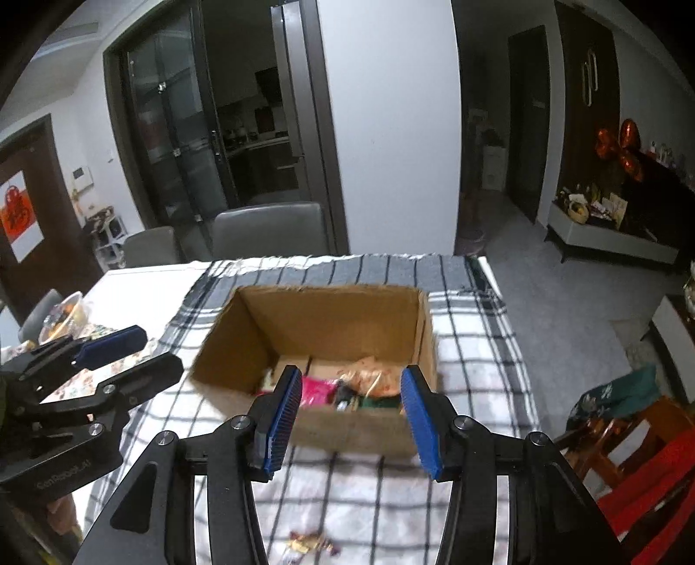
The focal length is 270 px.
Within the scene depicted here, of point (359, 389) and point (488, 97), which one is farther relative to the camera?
point (488, 97)

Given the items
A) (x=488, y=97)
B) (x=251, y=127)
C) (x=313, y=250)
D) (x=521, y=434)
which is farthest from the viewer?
(x=251, y=127)

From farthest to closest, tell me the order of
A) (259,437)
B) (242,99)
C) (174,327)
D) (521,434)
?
(242,99) > (174,327) > (521,434) > (259,437)

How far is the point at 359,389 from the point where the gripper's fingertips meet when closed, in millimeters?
209

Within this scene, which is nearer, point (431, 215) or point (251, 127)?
point (431, 215)

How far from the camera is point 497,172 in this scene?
2.669 m

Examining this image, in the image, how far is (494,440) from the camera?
6.7 cm

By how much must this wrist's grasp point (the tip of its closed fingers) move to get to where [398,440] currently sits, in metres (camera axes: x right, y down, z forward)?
(0.043, 0.095, 0.095)

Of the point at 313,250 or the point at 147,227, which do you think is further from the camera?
the point at 147,227

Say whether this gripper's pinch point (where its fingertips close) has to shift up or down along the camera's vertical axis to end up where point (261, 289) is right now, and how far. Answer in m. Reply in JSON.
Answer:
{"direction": "up", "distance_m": 0.049}

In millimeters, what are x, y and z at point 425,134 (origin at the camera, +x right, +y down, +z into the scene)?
(336, -750, 1023)

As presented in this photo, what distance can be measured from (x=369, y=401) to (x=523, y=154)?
121.34 inches

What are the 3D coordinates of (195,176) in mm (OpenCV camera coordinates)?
(-1011, -796, 1389)

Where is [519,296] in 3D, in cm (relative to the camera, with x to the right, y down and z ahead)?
(107.6, -2.2, 147.2)

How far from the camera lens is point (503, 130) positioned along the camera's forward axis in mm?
2362

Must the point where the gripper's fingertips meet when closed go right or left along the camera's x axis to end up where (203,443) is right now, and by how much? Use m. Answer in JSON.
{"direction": "left", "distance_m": 0.046}

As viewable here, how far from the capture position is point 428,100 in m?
0.904

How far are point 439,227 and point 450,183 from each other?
257 mm

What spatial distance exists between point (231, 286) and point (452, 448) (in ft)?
2.020

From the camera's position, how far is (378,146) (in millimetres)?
1097

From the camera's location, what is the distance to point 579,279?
4.942 ft

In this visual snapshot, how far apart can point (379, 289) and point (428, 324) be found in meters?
0.071

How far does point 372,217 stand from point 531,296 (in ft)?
3.736

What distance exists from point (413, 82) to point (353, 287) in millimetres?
1117

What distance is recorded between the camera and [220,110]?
2.666 meters

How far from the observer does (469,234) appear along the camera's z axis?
62.66 inches

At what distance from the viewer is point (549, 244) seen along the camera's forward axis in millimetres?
1889
